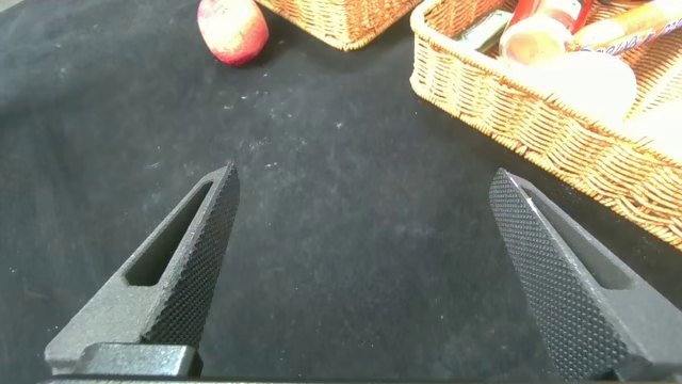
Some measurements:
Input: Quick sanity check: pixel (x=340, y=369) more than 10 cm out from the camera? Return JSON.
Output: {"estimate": true}
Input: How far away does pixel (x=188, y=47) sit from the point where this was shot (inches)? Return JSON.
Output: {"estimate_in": 17.2}
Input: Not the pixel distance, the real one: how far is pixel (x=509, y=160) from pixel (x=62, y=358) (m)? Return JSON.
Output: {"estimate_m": 0.291}
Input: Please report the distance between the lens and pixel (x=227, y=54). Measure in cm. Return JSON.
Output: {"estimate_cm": 36.9}
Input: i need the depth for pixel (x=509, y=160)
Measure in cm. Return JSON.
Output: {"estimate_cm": 27.7}
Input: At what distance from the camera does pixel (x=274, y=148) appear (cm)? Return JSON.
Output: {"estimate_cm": 32.5}
